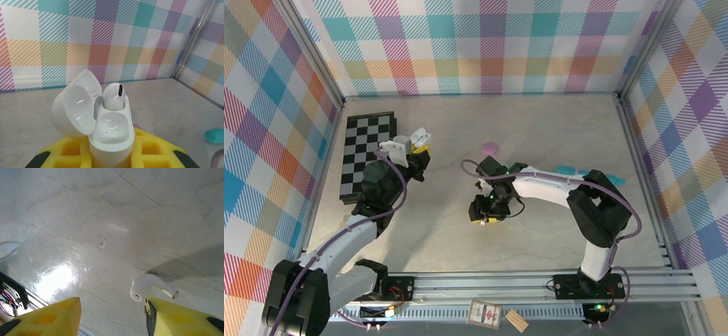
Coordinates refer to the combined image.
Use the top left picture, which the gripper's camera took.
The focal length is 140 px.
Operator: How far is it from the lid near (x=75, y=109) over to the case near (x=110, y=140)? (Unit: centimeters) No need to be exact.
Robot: 2 cm
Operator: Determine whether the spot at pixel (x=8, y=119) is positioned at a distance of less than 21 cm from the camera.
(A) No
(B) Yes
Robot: A
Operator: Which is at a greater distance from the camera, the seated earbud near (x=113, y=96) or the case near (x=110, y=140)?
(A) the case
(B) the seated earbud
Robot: B
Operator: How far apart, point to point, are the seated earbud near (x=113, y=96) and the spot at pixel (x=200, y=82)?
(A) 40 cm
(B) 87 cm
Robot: B
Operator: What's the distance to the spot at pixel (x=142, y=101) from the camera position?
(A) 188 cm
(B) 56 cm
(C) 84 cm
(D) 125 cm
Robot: B
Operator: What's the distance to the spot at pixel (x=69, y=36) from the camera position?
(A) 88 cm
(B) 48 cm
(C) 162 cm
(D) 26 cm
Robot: B
